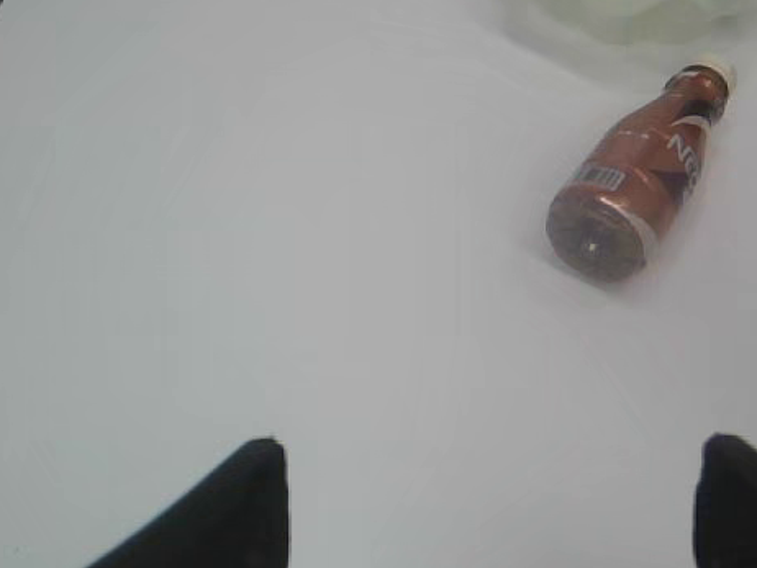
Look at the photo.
Give the depth of the coffee bottle relative to the camera. I need it in inches. -> 15.4 inches.
width of the coffee bottle, in inches? -> 2.1 inches.
